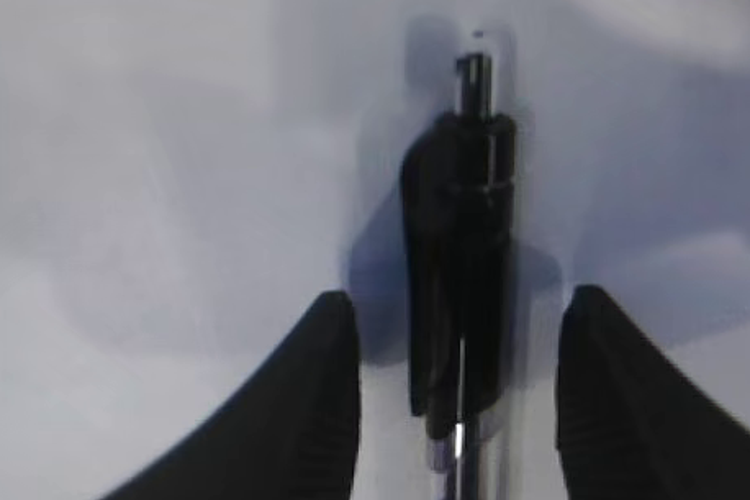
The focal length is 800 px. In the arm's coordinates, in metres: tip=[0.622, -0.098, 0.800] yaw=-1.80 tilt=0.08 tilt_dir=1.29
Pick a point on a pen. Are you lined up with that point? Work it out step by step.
Pen: pixel (459, 171)
Going straight down, the gripper lands at: (451, 312)
Offset right in the image ≈ 0.000 m
Offset up in the image ≈ 0.026 m
Image right, in the arm's axes = (cos(yaw), sin(yaw)) = (cos(-1.80), sin(-1.80)) = (-0.227, -0.974)
Image up, in the arm's axes = (-sin(yaw), cos(yaw)) = (0.974, -0.227)
Move = offset right × image right + offset up × image up = 0.000 × (-0.227, -0.974) + 0.026 × (0.974, -0.227) = (0.025, -0.006) m
Target = tip + move = (0.622, -0.098) + (0.025, -0.006) = (0.647, -0.104) m
Distance to move = √(0.025² + (-0.006)²) = 0.026 m
Lined up (within 0.02 m)? 0.026 ≥ 0.02, so no
